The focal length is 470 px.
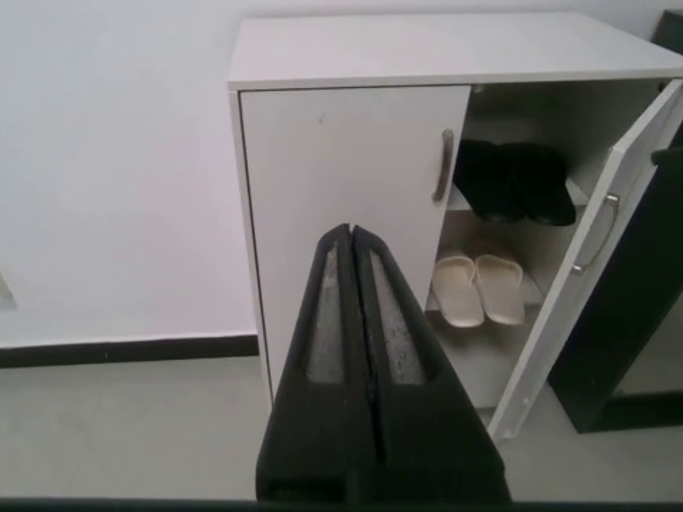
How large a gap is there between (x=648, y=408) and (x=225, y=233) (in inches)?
36.63

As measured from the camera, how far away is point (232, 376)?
105.3 centimetres

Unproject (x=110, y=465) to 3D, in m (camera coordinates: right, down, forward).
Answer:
(-0.463, 0.420, 0.897)

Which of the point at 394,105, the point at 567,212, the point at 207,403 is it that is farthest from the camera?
the point at 207,403

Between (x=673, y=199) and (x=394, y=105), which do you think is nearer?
(x=394, y=105)

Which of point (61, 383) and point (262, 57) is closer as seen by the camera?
point (262, 57)

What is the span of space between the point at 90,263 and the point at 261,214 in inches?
21.12

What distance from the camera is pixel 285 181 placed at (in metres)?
0.51

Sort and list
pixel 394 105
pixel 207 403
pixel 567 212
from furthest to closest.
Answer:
pixel 207 403
pixel 567 212
pixel 394 105

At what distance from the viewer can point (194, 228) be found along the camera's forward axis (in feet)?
2.83

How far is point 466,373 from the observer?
929 millimetres

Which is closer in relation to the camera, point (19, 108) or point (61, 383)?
point (19, 108)

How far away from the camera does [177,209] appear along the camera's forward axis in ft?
2.73

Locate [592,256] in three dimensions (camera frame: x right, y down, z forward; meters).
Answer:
(0.337, 0.001, 0.648)

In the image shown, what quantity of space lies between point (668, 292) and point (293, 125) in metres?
0.64

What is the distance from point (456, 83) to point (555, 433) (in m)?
0.84

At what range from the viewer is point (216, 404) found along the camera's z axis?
39.38 inches

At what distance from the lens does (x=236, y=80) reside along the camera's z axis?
1.425ft

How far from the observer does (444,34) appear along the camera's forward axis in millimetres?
584

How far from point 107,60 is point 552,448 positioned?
1.08 meters

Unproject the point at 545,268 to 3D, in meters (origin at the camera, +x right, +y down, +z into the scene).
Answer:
(0.345, 0.021, 0.811)

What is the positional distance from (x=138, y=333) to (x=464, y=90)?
2.835 feet

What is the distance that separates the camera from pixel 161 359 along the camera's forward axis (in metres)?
1.06
